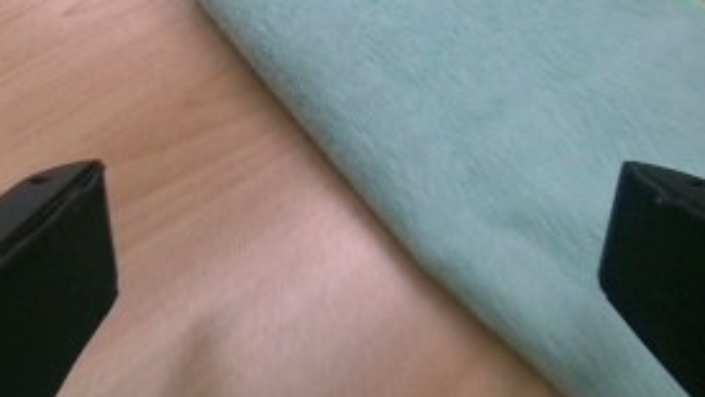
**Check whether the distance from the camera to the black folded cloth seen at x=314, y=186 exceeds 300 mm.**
I can't tell, because I don't see any black folded cloth.

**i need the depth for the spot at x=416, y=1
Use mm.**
166 mm from the camera.

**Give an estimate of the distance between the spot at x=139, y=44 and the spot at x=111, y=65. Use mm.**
About 11 mm.

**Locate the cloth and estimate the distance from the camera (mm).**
x=549, y=106, 153 mm

